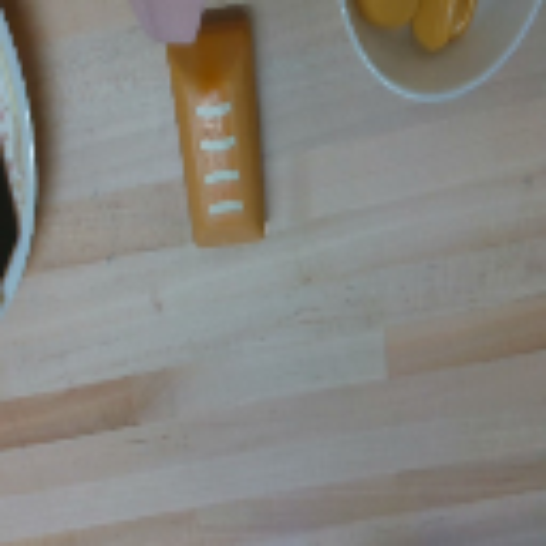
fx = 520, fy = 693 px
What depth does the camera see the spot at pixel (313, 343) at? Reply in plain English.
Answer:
The spot at pixel (313, 343) sits about 15.1 inches away.
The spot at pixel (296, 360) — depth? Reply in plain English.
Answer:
Roughly 15.2 inches.
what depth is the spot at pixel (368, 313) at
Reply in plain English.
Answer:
Its depth is about 14.8 inches.
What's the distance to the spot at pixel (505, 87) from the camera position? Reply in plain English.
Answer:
The spot at pixel (505, 87) sits about 12.8 inches away.
